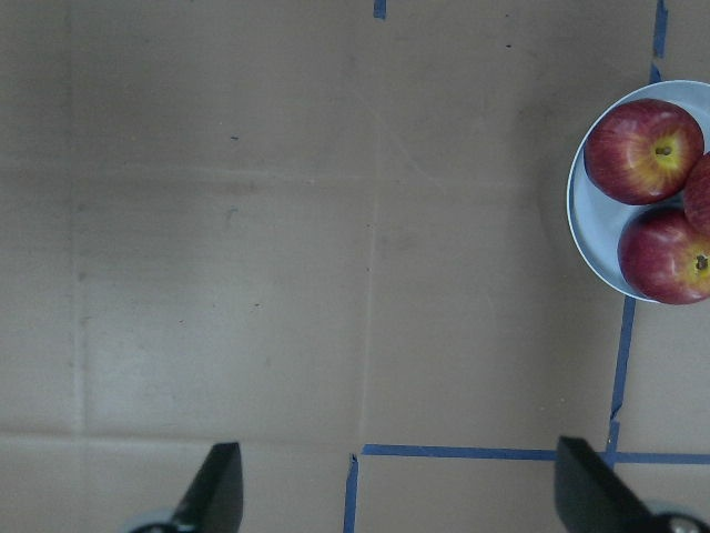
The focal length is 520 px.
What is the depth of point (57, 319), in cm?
43.6
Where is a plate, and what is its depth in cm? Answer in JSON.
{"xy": [597, 217], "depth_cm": 43.6}
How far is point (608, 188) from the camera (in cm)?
39.3
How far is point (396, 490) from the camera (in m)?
0.47
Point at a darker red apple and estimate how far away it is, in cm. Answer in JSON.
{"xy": [641, 150], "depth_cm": 36.5}
